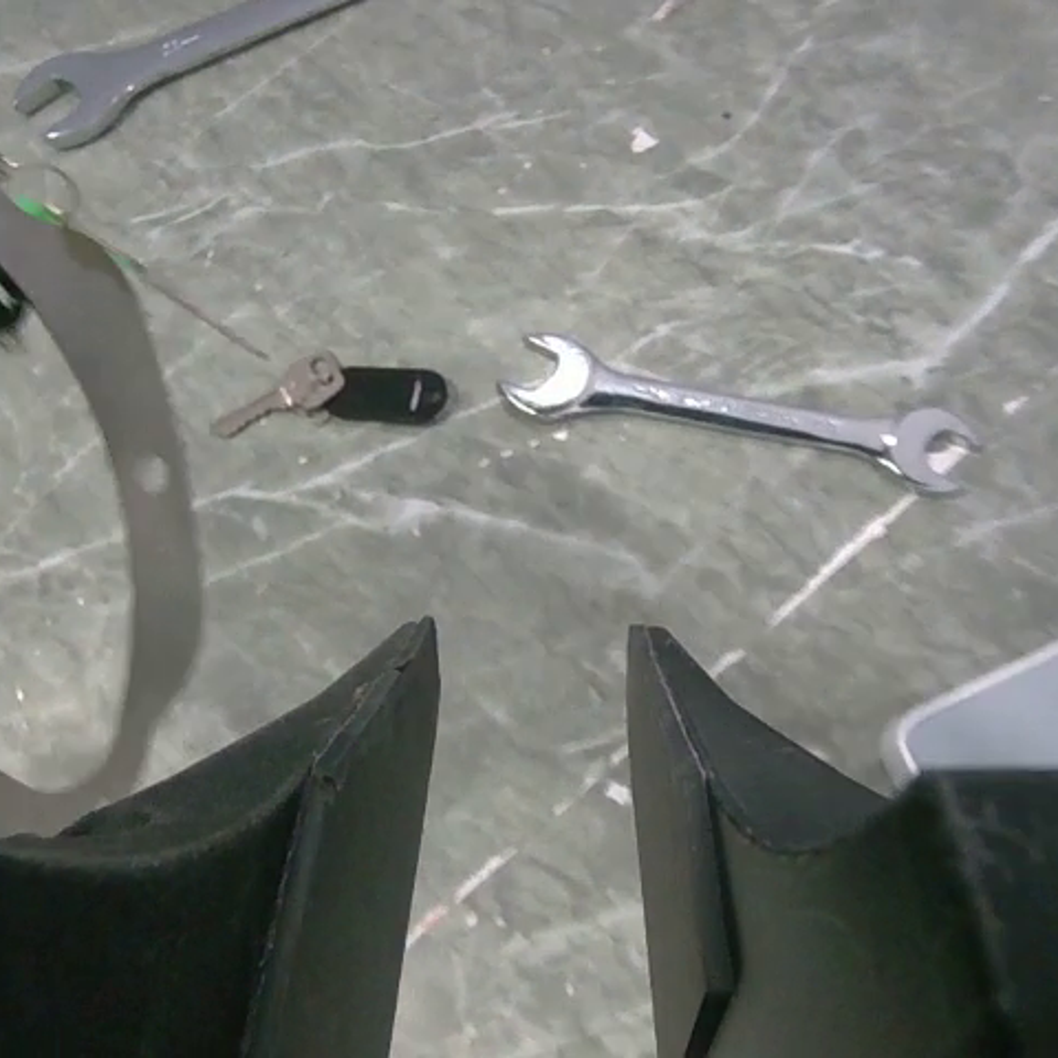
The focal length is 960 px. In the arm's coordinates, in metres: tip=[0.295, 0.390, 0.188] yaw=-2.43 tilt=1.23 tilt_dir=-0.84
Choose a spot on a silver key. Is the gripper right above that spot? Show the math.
Silver key: pixel (309, 386)
Spot straight below the gripper: (587, 769)
Offset right in the picture ≈ -0.103 m
Offset up in the picture ≈ 0.141 m
Picture right, in the arm's axes = (cos(yaw), sin(yaw)) = (cos(-2.43), sin(-2.43)) = (-0.757, -0.653)
Picture up, in the arm's axes = (-sin(yaw), cos(yaw)) = (0.653, -0.757)
Move = offset right × picture right + offset up × picture up = -0.103 × (-0.757, -0.653) + 0.141 × (0.653, -0.757) = (0.170, -0.039) m
Target = tip + move = (0.295, 0.390) + (0.170, -0.039) = (0.465, 0.351) m
Length of the move = √(0.170² + (-0.039)²) = 0.174 m
Lined up (within 0.02 m)? 0.174 ≥ 0.02, so no
